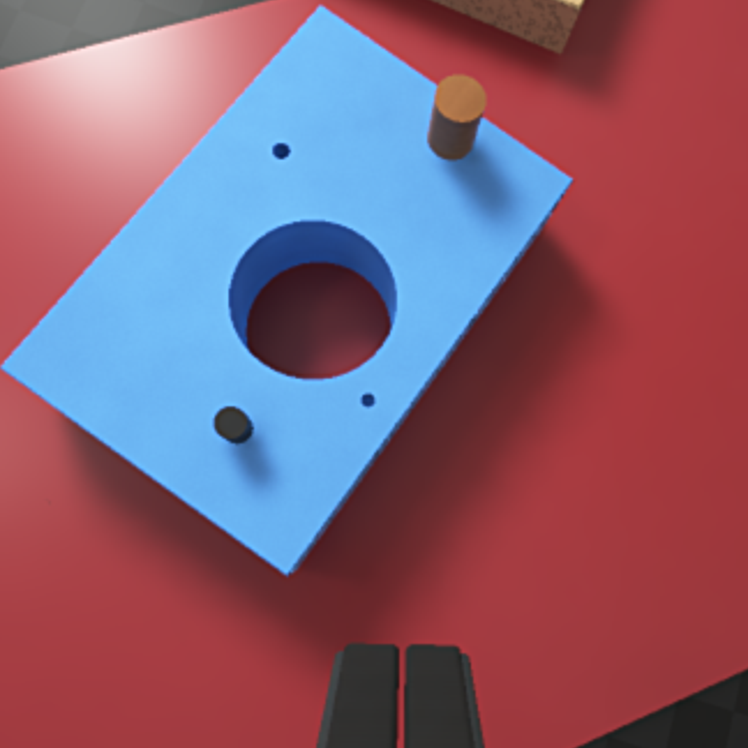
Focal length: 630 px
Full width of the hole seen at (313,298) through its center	5.4 centimeters
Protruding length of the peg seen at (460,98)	2.1 centimeters
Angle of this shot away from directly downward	14 deg
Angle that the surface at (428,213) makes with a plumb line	90 deg
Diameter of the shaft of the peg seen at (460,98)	1.6 centimeters
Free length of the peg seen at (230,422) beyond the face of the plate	1.2 centimeters
